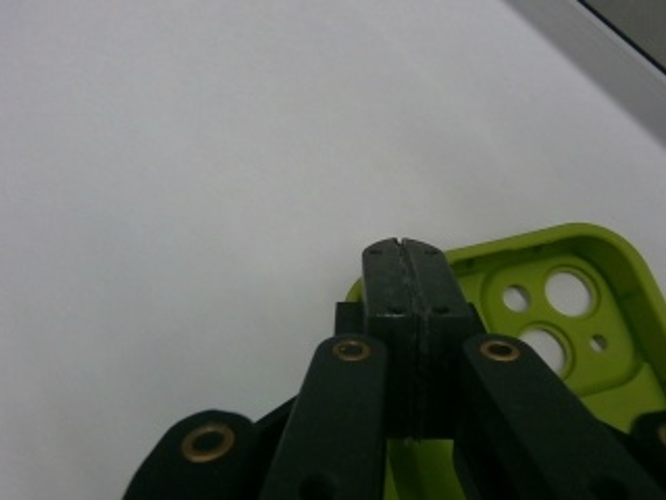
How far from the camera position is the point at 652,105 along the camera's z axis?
0.139 meters

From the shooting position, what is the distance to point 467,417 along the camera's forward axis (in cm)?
7.0

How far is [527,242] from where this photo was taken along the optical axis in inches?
4.82

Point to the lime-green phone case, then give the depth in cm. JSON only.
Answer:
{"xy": [590, 321], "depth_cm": 9.8}

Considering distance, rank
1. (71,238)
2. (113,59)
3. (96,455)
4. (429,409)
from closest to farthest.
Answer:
(429,409)
(96,455)
(71,238)
(113,59)

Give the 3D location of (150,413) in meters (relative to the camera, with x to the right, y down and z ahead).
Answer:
(-0.044, 0.040, 0.112)

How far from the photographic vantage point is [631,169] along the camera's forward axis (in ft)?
0.430

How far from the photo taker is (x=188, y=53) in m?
0.156

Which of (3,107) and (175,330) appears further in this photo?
(3,107)

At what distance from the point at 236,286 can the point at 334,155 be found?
49 mm

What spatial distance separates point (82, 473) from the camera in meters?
0.108

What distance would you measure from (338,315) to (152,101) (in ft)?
0.340

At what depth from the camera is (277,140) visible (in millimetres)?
141

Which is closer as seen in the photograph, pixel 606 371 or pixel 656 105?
pixel 606 371

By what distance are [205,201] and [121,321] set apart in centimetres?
4.0

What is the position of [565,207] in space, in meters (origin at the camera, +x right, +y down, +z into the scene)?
(0.068, -0.012, 0.128)

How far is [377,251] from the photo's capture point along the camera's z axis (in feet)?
0.325

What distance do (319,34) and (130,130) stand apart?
0.232ft
